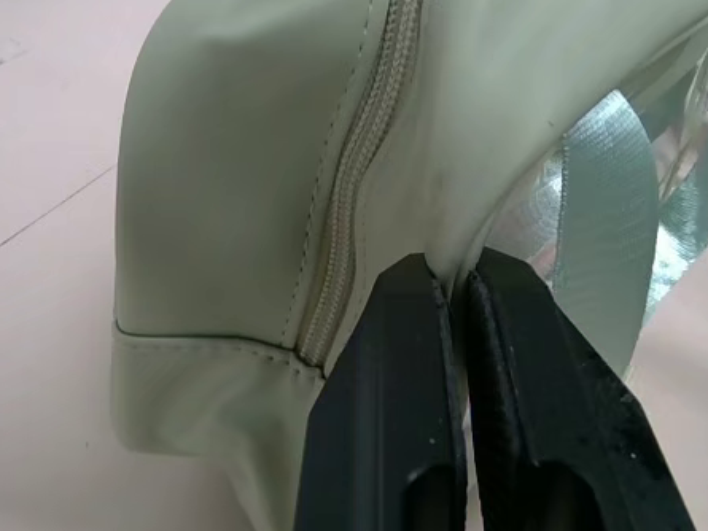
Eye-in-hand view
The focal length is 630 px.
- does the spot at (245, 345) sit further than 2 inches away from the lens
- Yes.
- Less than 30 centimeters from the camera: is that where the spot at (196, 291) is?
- Yes.
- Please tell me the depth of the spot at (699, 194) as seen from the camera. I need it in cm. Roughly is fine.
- Close to 17 centimeters.
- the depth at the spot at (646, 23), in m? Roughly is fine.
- It's 0.10 meters away.
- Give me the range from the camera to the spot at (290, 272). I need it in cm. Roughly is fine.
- 13 centimeters, roughly.
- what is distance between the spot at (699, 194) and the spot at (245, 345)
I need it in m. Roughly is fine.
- ~0.13 meters
